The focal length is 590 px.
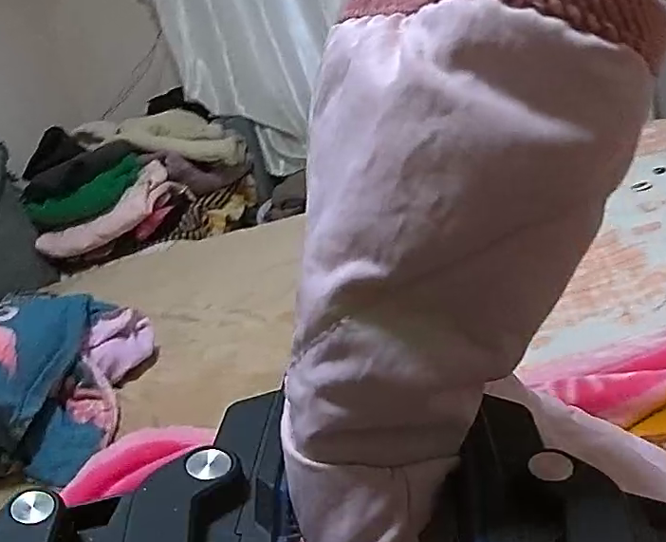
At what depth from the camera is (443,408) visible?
7.6cm

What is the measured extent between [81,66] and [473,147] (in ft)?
10.452

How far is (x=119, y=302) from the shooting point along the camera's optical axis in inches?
59.56

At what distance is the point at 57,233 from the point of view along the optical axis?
2.034m

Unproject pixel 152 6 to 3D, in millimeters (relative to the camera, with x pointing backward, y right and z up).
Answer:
(-2588, -926, 1290)

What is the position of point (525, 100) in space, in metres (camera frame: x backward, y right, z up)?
(-0.060, 0.021, 0.019)

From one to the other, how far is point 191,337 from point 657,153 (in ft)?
3.549

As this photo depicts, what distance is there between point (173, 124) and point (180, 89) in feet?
1.111

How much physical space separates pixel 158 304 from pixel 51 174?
3.270 feet

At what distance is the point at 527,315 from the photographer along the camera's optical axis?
7.4cm

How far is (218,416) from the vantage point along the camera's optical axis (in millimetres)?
833

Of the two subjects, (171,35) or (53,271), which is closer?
(53,271)

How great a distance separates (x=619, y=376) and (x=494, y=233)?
1.741 feet

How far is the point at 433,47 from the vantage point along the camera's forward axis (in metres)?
0.065

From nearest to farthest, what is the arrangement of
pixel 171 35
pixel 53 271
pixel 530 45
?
pixel 530 45 → pixel 53 271 → pixel 171 35

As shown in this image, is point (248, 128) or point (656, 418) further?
point (248, 128)

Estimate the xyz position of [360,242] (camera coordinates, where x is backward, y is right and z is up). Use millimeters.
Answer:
(-72, 3, 4)

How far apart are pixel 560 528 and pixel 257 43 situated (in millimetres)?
2740

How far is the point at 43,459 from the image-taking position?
78.0cm

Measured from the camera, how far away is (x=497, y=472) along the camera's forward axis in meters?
0.080

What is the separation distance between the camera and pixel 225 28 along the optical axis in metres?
2.528

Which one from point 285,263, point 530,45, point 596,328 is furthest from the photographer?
point 285,263

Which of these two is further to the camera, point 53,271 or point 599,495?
point 53,271
